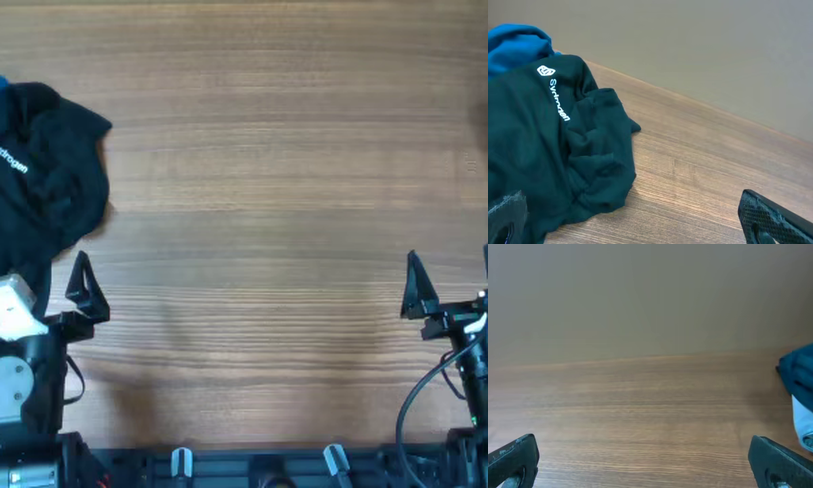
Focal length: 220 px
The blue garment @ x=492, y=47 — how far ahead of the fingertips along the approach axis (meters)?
0.251 m
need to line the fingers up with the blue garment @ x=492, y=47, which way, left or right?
left
